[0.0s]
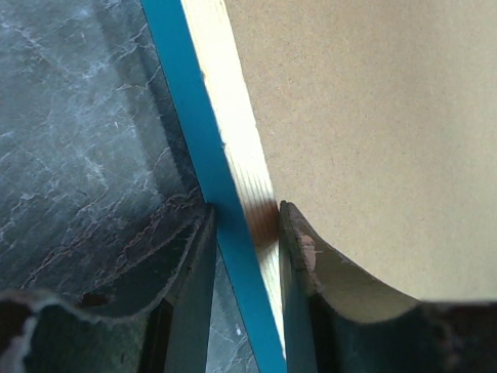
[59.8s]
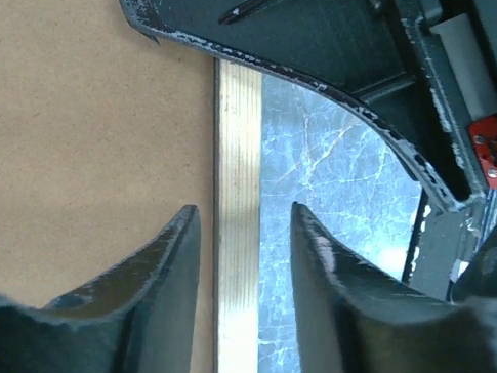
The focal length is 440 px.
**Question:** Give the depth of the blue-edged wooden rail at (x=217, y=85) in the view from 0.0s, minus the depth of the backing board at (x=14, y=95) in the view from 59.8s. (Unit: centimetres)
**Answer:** -2.5 centimetres

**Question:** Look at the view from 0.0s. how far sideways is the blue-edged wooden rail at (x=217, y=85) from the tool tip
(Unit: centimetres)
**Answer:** left: 0.7 centimetres

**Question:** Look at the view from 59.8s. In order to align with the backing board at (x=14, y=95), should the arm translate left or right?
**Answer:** left

